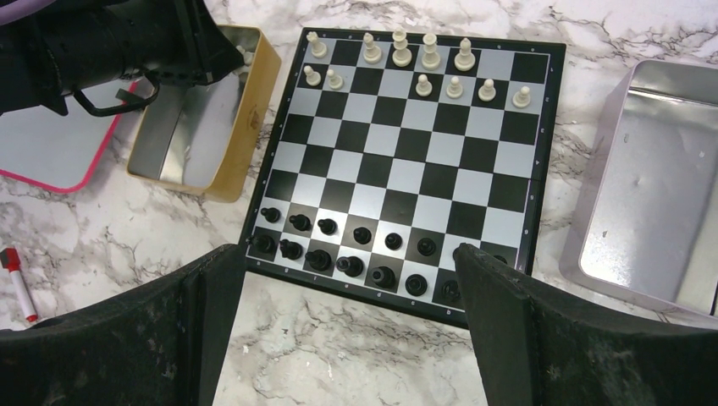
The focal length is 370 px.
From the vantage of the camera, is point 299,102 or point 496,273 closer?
point 496,273

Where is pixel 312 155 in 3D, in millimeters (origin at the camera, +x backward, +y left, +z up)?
(-386, 51, 52)

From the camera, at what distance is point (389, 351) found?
34.1 centimetres

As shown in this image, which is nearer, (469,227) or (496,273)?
(496,273)

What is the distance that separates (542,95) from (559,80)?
0.021 meters

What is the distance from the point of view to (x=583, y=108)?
35.1 centimetres

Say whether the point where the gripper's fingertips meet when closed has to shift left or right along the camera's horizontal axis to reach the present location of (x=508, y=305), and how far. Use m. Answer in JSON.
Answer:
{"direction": "right", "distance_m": 0.044}

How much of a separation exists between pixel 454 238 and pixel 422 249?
31 mm

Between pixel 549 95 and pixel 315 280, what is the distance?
28.4cm

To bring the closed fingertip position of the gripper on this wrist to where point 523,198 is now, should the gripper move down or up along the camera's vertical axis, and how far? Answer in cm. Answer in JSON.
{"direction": "up", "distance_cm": 2.5}

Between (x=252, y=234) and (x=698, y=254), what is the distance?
15.77 inches

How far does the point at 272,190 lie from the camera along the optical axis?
38.7cm

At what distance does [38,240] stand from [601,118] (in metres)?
0.662

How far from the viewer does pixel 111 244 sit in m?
0.439

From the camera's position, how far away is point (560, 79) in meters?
0.346

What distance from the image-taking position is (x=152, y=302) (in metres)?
0.087

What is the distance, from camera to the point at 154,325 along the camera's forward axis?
0.086 m

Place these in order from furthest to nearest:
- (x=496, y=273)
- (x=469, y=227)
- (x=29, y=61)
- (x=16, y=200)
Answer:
(x=16, y=200)
(x=469, y=227)
(x=29, y=61)
(x=496, y=273)

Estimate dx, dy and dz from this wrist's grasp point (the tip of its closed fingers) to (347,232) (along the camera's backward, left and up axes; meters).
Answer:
(-0.209, 0.008, -0.007)

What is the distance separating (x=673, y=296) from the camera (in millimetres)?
299

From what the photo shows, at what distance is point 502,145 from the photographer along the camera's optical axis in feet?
1.129

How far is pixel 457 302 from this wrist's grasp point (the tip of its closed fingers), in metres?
0.205

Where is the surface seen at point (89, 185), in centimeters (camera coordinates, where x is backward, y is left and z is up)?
(-46.8, 35.0, 2.5)

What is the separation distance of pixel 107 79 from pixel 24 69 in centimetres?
5.6

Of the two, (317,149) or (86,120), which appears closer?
(317,149)

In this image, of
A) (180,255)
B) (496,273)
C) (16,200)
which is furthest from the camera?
(16,200)

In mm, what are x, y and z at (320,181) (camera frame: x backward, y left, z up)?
(-377, 41, 24)
